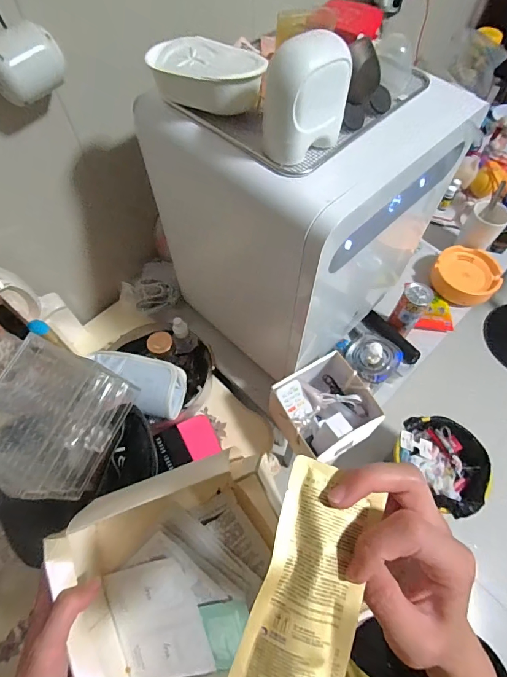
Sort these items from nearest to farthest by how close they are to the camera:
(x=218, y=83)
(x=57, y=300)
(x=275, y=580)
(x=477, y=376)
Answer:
(x=275, y=580) < (x=218, y=83) < (x=57, y=300) < (x=477, y=376)

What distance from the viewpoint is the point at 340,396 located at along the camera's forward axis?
632 millimetres

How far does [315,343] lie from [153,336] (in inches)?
11.91

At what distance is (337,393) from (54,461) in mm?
443

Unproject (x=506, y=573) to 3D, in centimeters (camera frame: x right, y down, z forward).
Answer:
(107.3, 99.7, 158.3)

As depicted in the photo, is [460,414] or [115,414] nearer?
[115,414]

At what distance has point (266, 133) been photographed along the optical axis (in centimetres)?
37.6

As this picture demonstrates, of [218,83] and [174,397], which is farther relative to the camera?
[174,397]

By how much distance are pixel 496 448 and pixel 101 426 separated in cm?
169.5

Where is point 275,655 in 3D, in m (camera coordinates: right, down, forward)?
(0.011, 0.155, 0.182)

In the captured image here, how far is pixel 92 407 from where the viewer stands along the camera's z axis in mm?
501

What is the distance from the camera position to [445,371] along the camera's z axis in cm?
175.3

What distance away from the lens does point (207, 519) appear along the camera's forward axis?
348 mm

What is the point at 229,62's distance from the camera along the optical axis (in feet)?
1.364

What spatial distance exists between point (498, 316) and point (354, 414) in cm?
124.4

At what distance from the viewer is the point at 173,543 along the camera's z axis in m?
0.336

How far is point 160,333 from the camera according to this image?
27.93 inches

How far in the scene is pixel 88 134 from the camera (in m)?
0.631

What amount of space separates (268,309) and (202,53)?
1.297 ft

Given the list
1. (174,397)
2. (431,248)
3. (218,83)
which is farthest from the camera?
(431,248)

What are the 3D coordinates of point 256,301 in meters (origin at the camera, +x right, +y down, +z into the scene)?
(0.006, -0.071, 0.708)

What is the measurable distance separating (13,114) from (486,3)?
4.748 feet

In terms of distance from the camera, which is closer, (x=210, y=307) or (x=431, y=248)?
(x=210, y=307)
